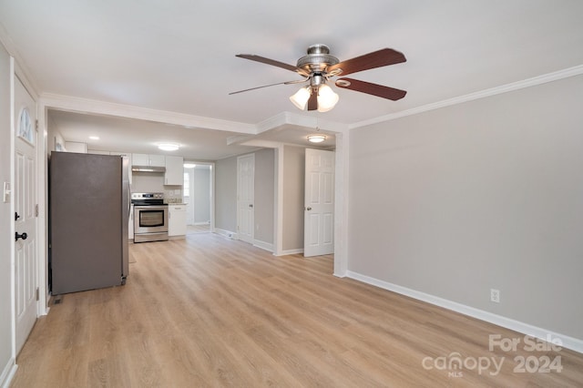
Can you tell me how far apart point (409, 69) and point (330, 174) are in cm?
358

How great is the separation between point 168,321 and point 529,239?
3468 mm

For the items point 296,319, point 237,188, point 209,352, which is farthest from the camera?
point 237,188

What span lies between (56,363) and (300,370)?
179cm

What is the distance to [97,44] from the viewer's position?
1984 mm

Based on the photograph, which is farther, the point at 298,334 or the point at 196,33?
the point at 298,334

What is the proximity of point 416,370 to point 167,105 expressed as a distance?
3490 millimetres

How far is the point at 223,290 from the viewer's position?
3.75 m

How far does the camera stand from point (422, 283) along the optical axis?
11.3 ft

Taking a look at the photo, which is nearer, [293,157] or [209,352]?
[209,352]

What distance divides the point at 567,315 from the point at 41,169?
16.5ft

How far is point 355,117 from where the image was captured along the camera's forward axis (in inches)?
154

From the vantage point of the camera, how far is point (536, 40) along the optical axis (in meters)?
1.92

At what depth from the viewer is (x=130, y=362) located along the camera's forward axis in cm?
217

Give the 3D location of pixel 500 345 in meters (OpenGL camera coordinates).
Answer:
(1.76, -1.27, -2.45)

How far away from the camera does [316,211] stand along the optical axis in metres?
5.68

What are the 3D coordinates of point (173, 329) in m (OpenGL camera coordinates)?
(-1.09, -1.25, -2.69)

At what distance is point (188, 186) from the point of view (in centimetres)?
1060

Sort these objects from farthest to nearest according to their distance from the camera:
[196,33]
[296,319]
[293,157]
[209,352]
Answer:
[293,157], [296,319], [209,352], [196,33]

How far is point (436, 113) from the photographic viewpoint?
331cm

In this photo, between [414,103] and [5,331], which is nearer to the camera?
[5,331]

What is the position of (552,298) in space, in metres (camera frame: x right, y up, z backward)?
(2.24, -0.89, -2.50)

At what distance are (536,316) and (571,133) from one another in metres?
1.60
